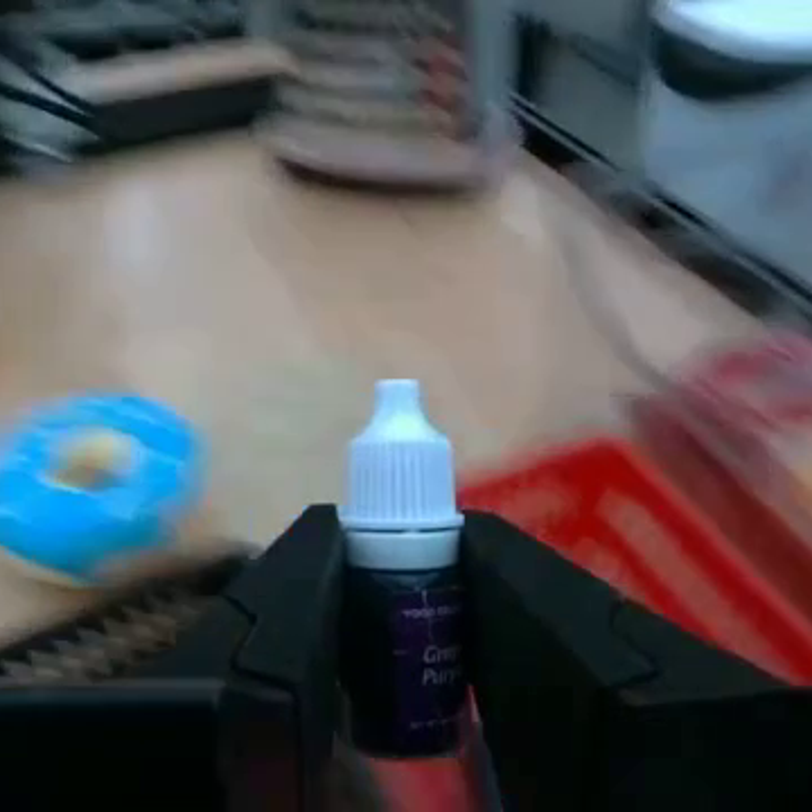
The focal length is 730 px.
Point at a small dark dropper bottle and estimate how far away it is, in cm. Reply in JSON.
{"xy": [402, 675], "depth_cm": 9.1}
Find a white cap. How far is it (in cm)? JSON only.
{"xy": [402, 474], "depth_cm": 9.8}
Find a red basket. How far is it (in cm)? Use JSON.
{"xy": [587, 497], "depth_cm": 24.3}
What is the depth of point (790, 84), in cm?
143.0
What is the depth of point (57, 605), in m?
0.261
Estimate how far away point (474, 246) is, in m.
0.422
